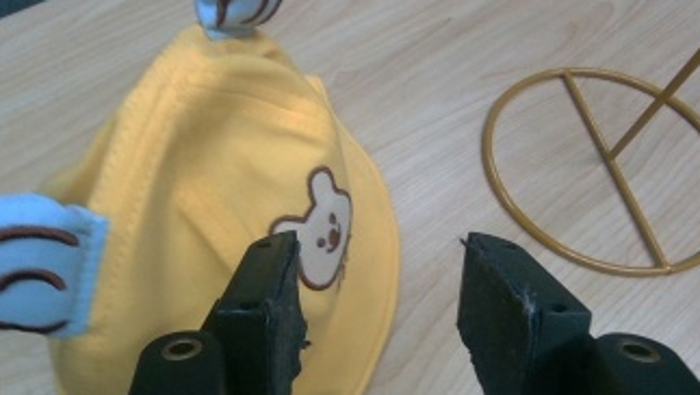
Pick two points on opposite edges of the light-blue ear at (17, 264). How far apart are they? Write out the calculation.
Actual span ~ 3.9 cm
Edges: (5, 327), (32, 193)
Span in pixels = sqrt((32 - 5)**2 + (327 - 193)**2) = 137 px
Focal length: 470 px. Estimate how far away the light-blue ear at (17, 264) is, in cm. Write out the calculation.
Distance from the camera = focal length * actual span / span in pixels = 470 * 3.9 / 137 = 13.4 cm
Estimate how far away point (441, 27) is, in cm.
35.1
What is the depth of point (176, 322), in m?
0.162
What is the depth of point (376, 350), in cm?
23.7
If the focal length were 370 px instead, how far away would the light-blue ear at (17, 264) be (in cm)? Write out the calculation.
Distance from the camera = focal length * actual span / span in pixels = 370 * 3.9 / 137 = 10.5 cm
